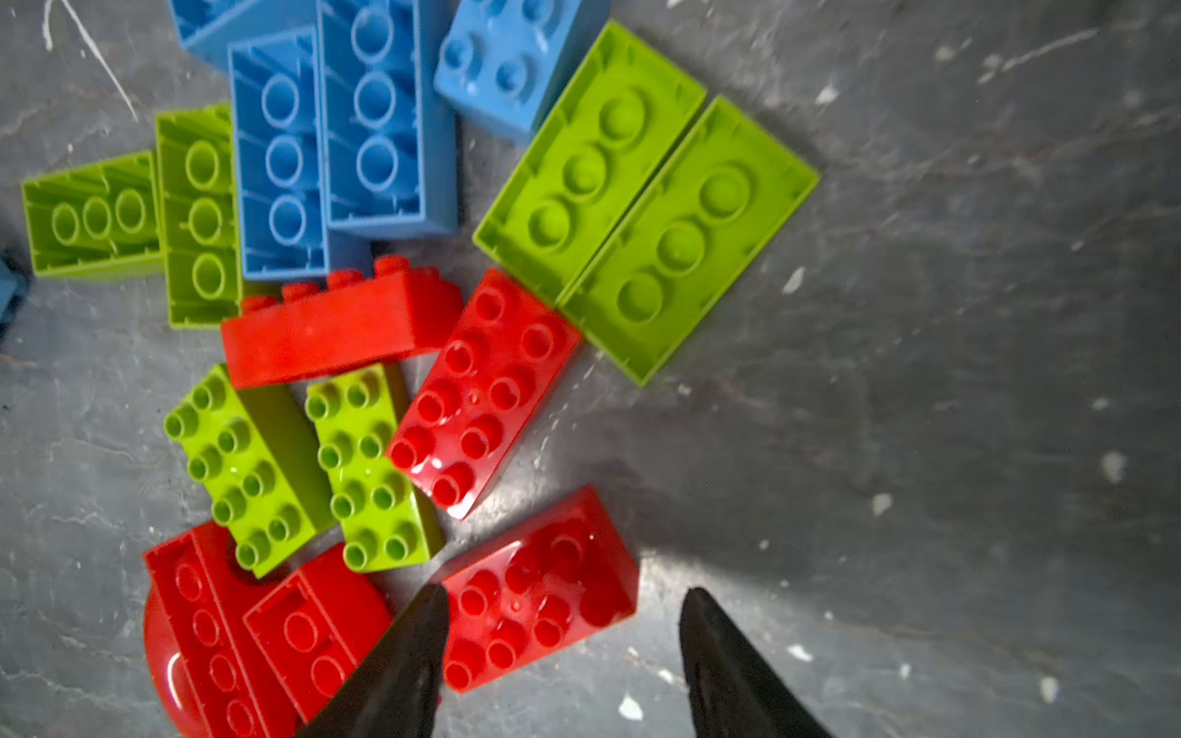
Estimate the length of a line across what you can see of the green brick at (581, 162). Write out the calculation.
Actual size: about 3.1 cm
Opposite edges: (538, 132), (634, 199)
Size in the image = sqrt((634 - 538)^2 + (199 - 132)^2) = 117 px
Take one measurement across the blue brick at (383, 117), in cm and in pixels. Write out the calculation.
Actual size: about 3.6 cm
Opposite edges: (325, 121), (453, 113)
Size in the image = sqrt((453 - 325)^2 + (121 - 113)^2) = 128 px
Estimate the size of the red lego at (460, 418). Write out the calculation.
Actual size: about 6.2 cm
Opposite edges: (417, 485), (537, 301)
Size in the image = sqrt((537 - 417)^2 + (485 - 301)^2) = 220 px
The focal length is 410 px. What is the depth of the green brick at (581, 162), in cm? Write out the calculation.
Distance from the camera = focal length * actual size / size in the image = 410 * 3.1 / 117 = 10.9 cm
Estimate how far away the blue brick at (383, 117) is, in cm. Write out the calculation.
Distance from the camera = focal length * actual size / size in the image = 410 * 3.6 / 128 = 11.5 cm
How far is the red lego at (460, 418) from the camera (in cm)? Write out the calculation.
Distance from the camera = focal length * actual size / size in the image = 410 * 6.2 / 220 = 11.6 cm
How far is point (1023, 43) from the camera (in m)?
0.10
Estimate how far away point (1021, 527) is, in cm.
10.6
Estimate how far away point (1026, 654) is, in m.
0.11
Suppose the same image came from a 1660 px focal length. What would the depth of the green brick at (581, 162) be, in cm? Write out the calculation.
Distance from the camera = focal length * actual size / size in the image = 1660 * 3.1 / 117 = 44.0 cm
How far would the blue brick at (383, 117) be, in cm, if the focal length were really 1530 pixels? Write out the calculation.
Distance from the camera = focal length * actual size / size in the image = 1530 * 3.6 / 128 = 43.0 cm
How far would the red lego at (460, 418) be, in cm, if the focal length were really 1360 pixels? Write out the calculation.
Distance from the camera = focal length * actual size / size in the image = 1360 * 6.2 / 220 = 38.3 cm
